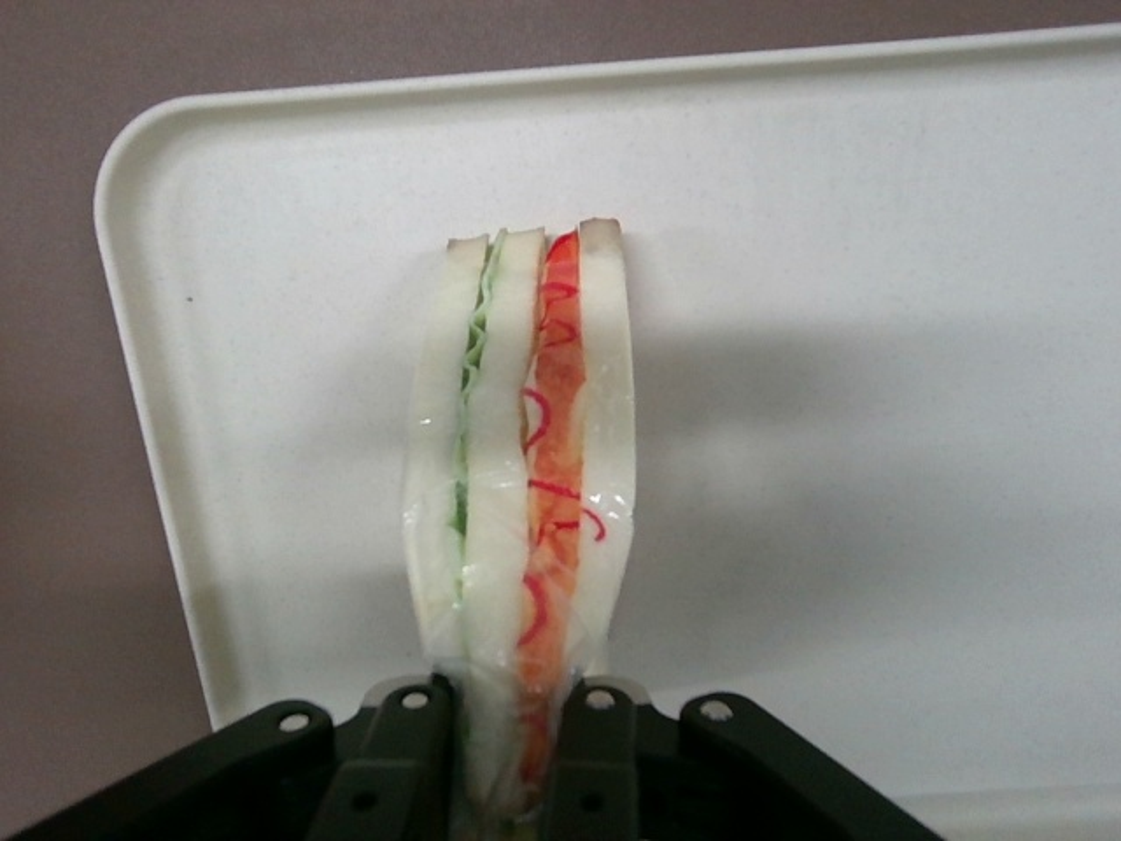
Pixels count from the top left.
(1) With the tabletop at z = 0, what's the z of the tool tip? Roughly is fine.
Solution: 6 centimeters.
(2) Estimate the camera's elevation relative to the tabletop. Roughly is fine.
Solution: 21 centimeters.
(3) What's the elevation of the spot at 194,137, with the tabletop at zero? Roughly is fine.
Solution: 0 centimeters.
